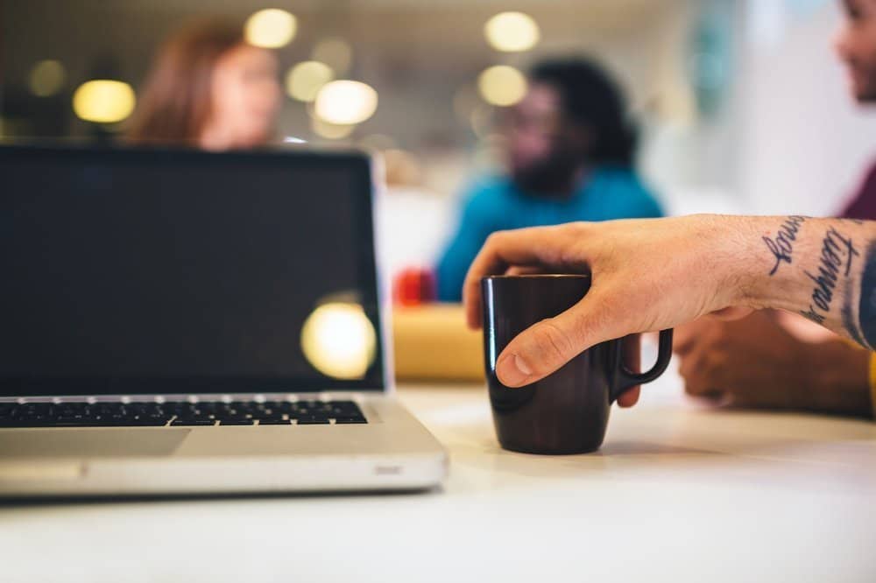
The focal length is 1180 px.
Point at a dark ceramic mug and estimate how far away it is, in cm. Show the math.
Position in the image: (565, 389)
Endpoints: (514, 277), (589, 450)
Apparent size = sqrt((589 - 514)^2 + (450 - 277)^2) = 189 px
True size: about 12.5 cm
Depth = focal length * true size / apparent size = 1180 * 12.5 / 189 = 78.0 cm
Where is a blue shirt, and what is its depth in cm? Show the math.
Position in the image: (537, 213)
Endpoints: (439, 260), (640, 183)
Apparent size = sqrt((640 - 439)^2 + (260 - 183)^2) = 215 px
True size: about 38.7 cm
Depth = focal length * true size / apparent size = 1180 * 38.7 / 215 = 212.4 cm
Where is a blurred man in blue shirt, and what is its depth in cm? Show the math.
Position in the image: (554, 166)
Endpoints: (438, 298), (620, 93)
Apparent size = sqrt((620 - 438)^2 + (298 - 93)^2) = 274 px
True size: about 50.9 cm
Depth = focal length * true size / apparent size = 1180 * 50.9 / 274 = 219.2 cm
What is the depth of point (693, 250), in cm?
78.6
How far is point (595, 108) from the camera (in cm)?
218.7
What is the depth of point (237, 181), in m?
0.921
